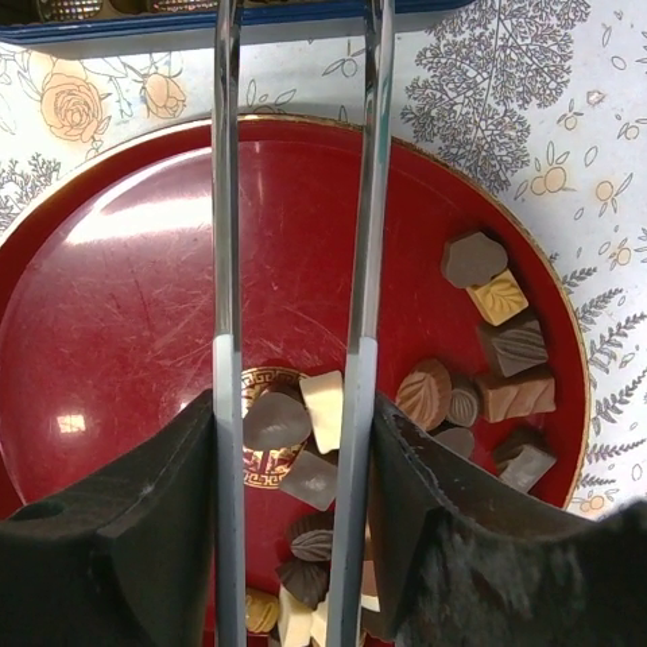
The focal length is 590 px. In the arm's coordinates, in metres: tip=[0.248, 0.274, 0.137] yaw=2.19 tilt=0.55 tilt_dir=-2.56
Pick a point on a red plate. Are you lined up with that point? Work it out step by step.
Red plate: at (78, 364)
Where the gripper would land: (289, 281)
Error right in the image ~ -0.103 m
Error up in the image ~ -0.041 m
Image right, in the arm's axes = (cos(yaw), sin(yaw)) = (cos(2.19), sin(2.19)) = (-0.580, 0.814)
Image up, in the arm's axes = (-sin(yaw), cos(yaw)) = (-0.814, -0.580)
Move = error right * image right + error up * image up = -0.103 * (-0.580, 0.814) + (-0.041) * (-0.814, -0.580) = (0.093, -0.060) m
Target = tip + move = (0.248, 0.274) + (0.093, -0.060) = (0.341, 0.214) m
Distance to move = sqrt(0.093**2 + (-0.060)**2) = 0.111 m
Lined up (within 0.02 m)? 0.111 >= 0.02, so no
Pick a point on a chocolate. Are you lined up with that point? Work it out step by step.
Chocolate: at (423, 390)
Where the gripper would land: (289, 281)
Error right in the image ~ 0.061 m
Error up in the image ~ -0.047 m
Image right, in the arm's axes = (cos(yaw), sin(yaw)) = (cos(2.19), sin(2.19)) = (-0.580, 0.814)
Image up, in the arm's axes = (-sin(yaw), cos(yaw)) = (-0.814, -0.580)
Move = error right * image right + error up * image up = 0.061 * (-0.580, 0.814) + (-0.047) * (-0.814, -0.580) = (0.003, 0.077) m
Target = tip + move = (0.248, 0.274) + (0.003, 0.077) = (0.251, 0.351) m
Distance to move = sqrt(0.003**2 + 0.077**2) = 0.077 m
Lined up (within 0.02 m)? 0.077 >= 0.02, so no
